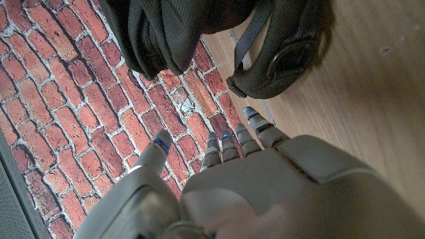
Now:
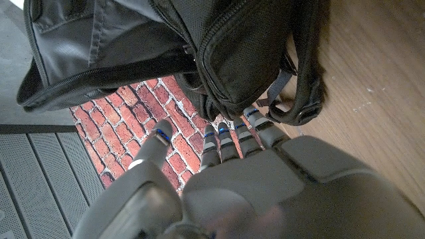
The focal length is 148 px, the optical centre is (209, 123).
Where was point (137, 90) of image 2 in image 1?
[77, 41]
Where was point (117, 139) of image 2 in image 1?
[41, 102]
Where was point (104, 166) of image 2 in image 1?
[18, 137]
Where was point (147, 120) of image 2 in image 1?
[88, 84]
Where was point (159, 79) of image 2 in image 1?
[110, 33]
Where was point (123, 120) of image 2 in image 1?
[53, 78]
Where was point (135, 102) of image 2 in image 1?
[73, 57]
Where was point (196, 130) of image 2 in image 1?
[152, 106]
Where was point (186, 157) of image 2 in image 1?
[135, 138]
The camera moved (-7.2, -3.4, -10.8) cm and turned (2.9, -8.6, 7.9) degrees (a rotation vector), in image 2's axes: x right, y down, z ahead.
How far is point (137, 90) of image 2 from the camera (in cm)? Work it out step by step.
Same point in image 1: (77, 41)
Lens distortion: small, but non-square pixels can throw off triangulation
Depth by eye ~ 73.2 cm
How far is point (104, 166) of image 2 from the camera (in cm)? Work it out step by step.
Same point in image 1: (18, 137)
Lens distortion: small
With the camera's turn undone = (18, 137) rotated by (-2.9, 8.6, -7.9) degrees = (70, 163)
Disparity in x = 70 - 104 = -34 px
Pixels from centre = 70 - 209 = -139 px
Depth = (focal length * move right - pixels from centre * move ahead) / disparity = (148 * (-7.2) - (-139) * (-10.8)) / (-34) = (-1065.6 - 1501.2) / (-34) = -2566.8 / (-34) = 75.5 cm
